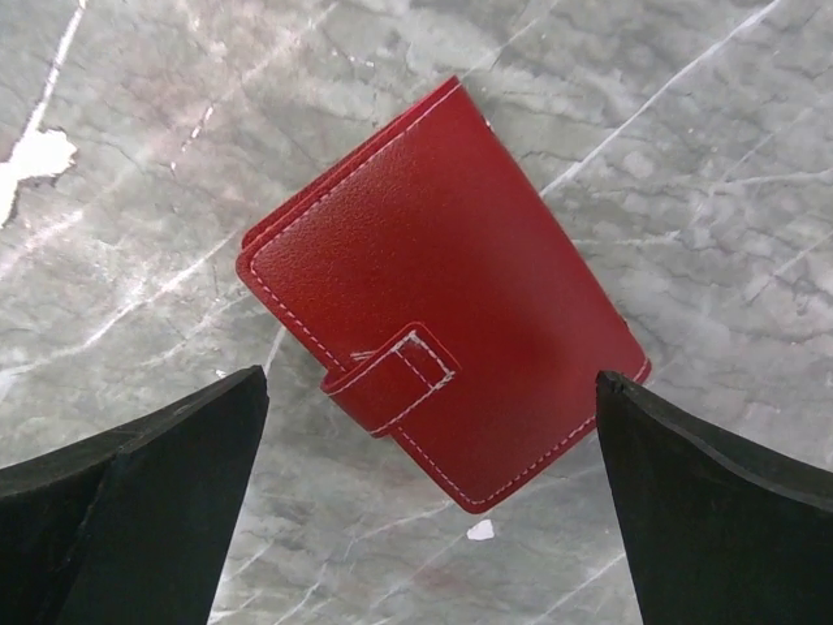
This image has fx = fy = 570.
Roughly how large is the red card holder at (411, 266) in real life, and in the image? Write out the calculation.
Physical size: about 10.7 cm
Edges: (338, 164), (554, 458)
Size in pixels = sqrt((554 - 338)^2 + (458 - 164)^2) = 365 px
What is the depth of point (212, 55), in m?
0.15
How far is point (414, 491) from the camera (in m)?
0.19
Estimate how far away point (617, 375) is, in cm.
13.7
